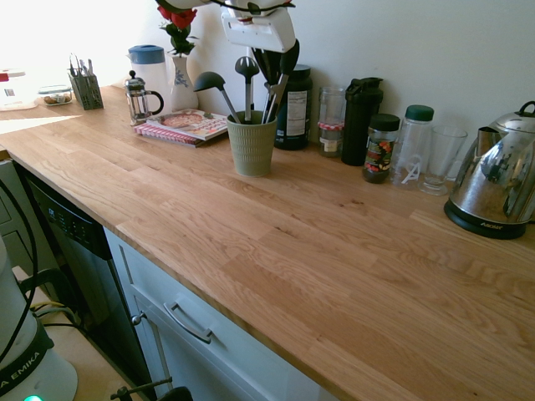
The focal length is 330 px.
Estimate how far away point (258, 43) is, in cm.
72.2
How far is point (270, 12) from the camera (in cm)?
63.6
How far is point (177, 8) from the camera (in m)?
0.63
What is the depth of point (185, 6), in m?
0.61
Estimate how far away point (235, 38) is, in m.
0.77
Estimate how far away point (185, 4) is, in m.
0.61
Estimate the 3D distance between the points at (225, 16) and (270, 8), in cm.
16.4
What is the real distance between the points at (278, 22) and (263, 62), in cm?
13.2
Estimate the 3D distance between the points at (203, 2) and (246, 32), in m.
0.15
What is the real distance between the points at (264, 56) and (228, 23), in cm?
11.3
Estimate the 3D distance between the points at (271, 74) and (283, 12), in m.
0.16
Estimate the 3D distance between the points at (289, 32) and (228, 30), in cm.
18.4
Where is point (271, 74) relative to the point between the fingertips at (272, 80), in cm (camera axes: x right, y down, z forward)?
-0.2, -0.5, -2.4
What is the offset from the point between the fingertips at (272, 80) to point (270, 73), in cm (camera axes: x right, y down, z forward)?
-0.4, -0.6, -2.7
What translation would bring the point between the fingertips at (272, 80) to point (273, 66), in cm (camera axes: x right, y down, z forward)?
0.4, -2.2, -3.3
